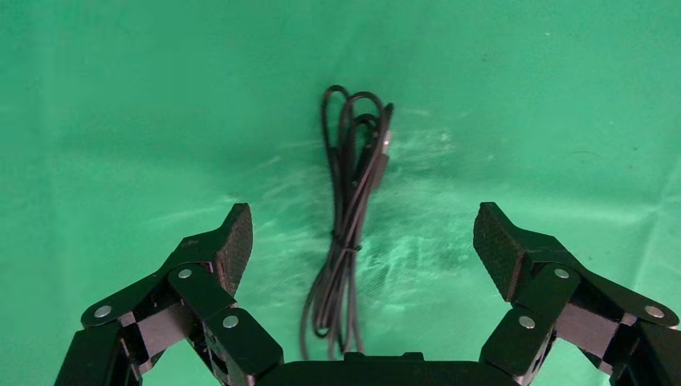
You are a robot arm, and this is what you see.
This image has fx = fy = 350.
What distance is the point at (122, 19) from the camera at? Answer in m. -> 0.16 m.
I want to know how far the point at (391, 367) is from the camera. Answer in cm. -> 7 cm.
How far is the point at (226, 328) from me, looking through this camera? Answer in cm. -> 8 cm.
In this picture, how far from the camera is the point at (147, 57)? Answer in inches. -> 6 in.
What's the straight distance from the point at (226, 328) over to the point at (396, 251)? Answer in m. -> 0.14 m.
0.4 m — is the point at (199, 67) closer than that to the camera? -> Yes.
